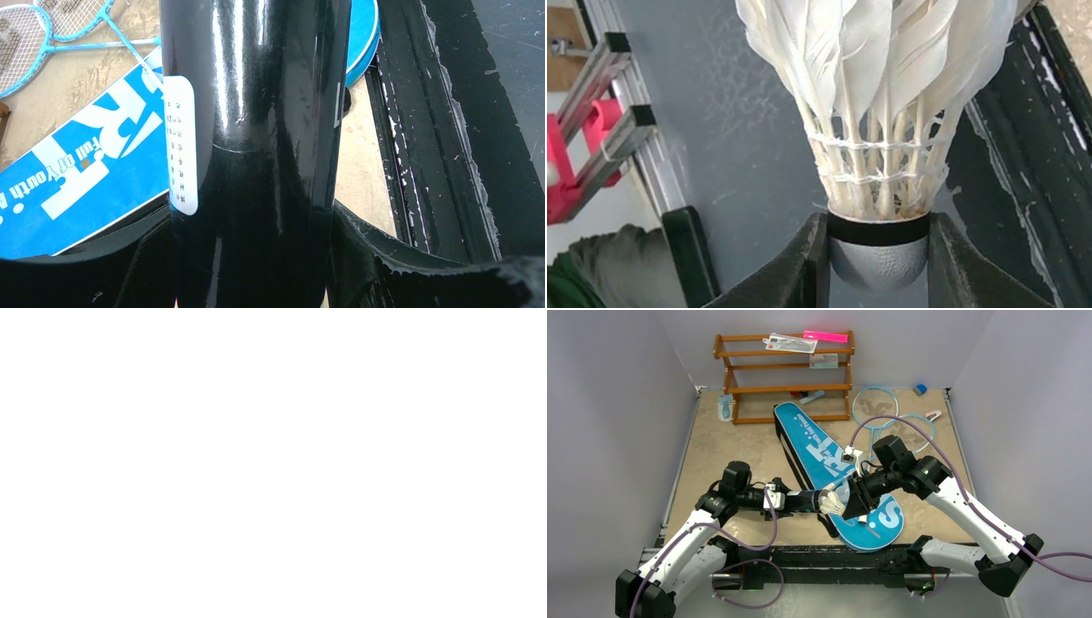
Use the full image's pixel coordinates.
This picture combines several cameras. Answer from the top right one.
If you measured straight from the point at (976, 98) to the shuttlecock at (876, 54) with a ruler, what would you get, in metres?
They're about 0.29 m apart.

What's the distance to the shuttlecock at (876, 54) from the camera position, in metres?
The shuttlecock at (876, 54) sits about 0.11 m away.

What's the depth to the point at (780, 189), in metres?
0.56 m from the camera.

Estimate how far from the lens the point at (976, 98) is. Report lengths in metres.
Close to 0.38 m.

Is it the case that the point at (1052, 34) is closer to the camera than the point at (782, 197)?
yes

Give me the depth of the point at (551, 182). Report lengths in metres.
The depth is 0.92 m.

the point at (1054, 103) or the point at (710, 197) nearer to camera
The point at (1054, 103), by the look of it.

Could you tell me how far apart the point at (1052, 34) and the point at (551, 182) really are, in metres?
I get 0.83 m.

